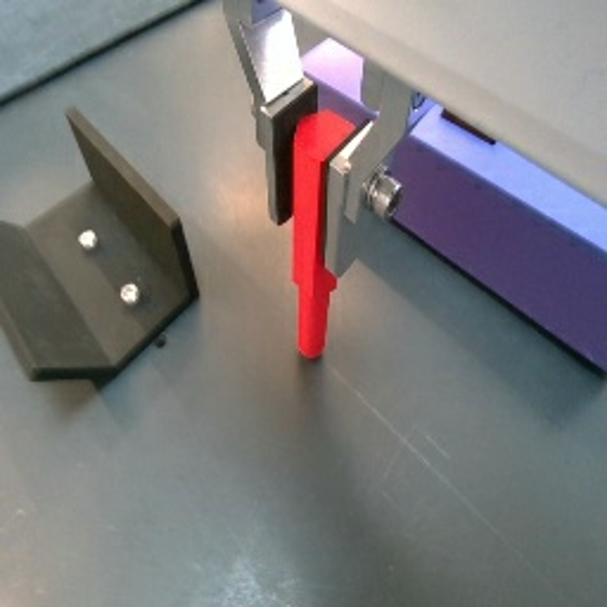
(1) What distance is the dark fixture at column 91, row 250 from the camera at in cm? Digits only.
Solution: 24
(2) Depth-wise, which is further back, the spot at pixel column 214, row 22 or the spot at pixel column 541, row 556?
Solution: spot at pixel column 214, row 22
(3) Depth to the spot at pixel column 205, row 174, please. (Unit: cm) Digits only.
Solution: 28
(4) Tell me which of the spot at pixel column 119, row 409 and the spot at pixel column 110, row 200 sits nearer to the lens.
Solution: spot at pixel column 119, row 409
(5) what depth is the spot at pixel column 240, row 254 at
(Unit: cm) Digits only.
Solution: 24
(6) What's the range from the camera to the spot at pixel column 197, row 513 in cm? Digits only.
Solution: 17
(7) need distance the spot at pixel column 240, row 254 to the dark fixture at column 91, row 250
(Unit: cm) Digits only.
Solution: 10
